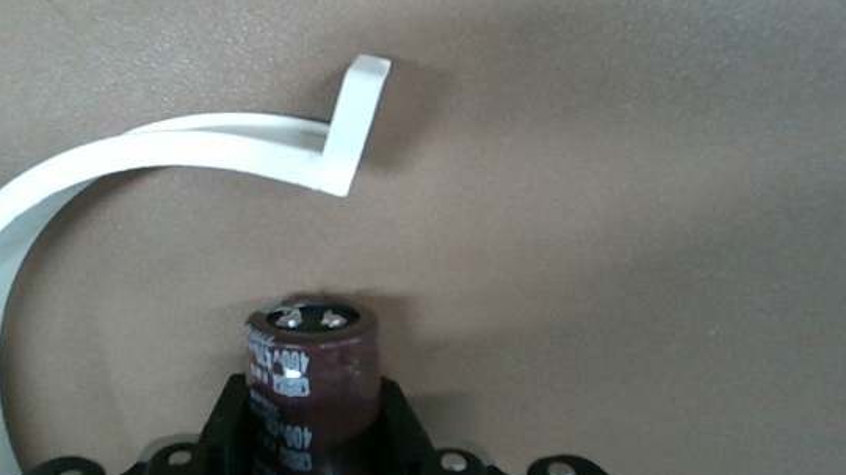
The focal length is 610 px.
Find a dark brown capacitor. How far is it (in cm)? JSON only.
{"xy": [312, 359], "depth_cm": 12.6}
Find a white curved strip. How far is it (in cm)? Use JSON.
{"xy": [5, 242], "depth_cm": 14.2}
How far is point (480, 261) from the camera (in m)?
0.146
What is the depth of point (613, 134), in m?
0.137
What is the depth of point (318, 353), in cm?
12.6
